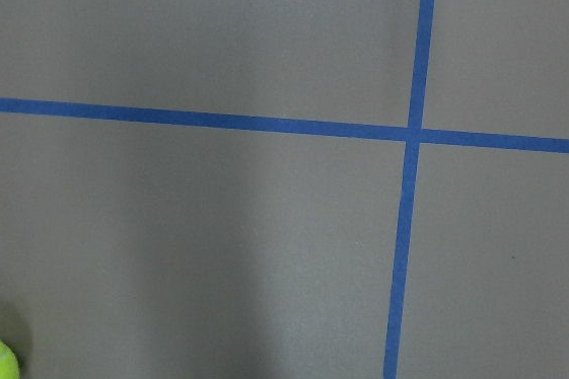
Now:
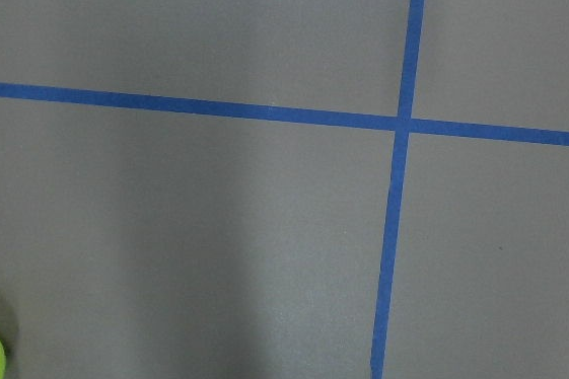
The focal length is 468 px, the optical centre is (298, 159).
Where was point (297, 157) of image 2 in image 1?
[308, 169]
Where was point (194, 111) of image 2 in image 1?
[205, 124]
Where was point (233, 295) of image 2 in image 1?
[246, 306]
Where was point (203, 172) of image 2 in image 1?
[214, 185]
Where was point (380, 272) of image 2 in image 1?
[392, 282]
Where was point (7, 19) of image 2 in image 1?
[20, 36]
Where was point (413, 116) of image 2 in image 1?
[423, 126]
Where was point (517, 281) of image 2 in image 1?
[530, 290]
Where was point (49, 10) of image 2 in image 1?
[61, 26]
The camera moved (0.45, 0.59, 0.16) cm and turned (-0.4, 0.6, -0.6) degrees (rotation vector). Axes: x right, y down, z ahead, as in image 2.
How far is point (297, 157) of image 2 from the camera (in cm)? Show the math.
Match in image 1: (308, 169)
Lens distortion: small
Without the rotation = (308, 169) rotated by (0.4, -0.6, 0.6) degrees = (303, 166)
Disparity in y = 166 - 157 = 9 px, too small to triangulate
Depth ≈ 33.5 cm
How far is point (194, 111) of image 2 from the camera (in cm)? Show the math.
Match in image 1: (205, 124)
Lens distortion: small
Without the rotation = (205, 124) rotated by (0.4, -0.6, 0.6) degrees = (200, 120)
Disparity in y = 120 - 111 = 9 px, too small to triangulate
Depth ≈ 33.2 cm
